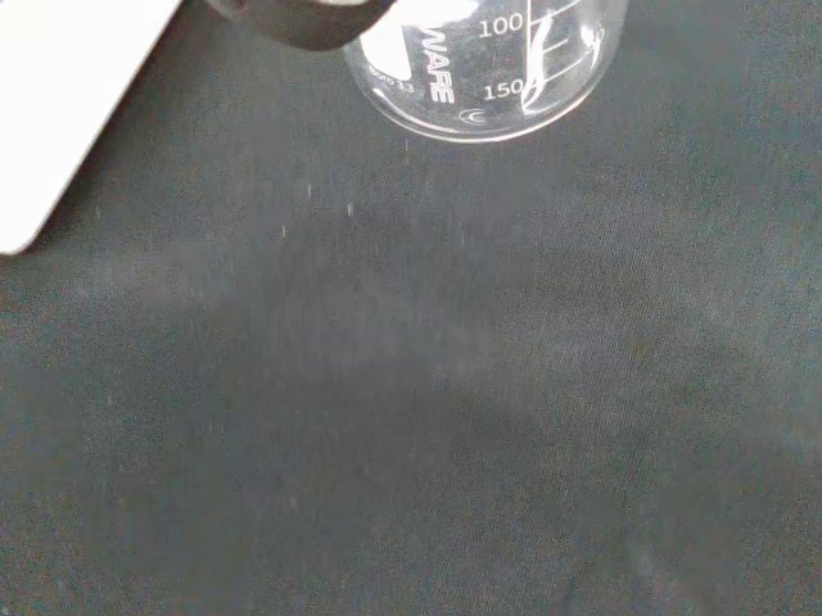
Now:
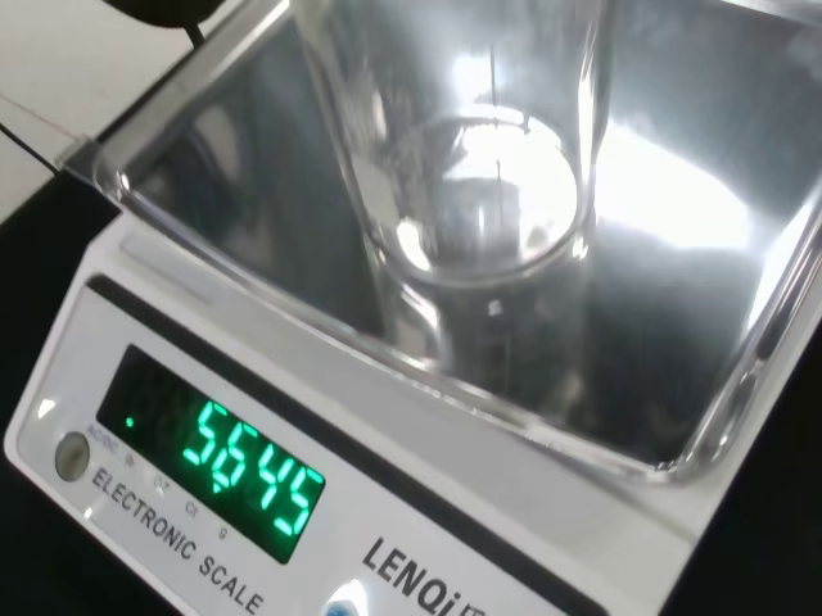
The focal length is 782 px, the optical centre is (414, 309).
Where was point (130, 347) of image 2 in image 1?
out of view
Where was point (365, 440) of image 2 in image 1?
out of view
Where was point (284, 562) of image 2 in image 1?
out of view
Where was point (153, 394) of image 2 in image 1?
out of view
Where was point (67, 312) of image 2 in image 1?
out of view
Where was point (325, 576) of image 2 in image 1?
out of view
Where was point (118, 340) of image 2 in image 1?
out of view
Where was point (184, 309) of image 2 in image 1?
out of view
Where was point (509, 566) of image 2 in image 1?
out of view
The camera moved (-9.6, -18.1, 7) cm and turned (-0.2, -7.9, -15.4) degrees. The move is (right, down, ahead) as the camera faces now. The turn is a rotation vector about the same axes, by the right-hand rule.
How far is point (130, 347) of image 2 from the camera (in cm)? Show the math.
Match in image 1: out of view, so can't triangulate
Depth by eye: about 22.9 cm
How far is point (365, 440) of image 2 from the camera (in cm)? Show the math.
Match in image 1: out of view, so can't triangulate
Depth by eye: about 19.9 cm
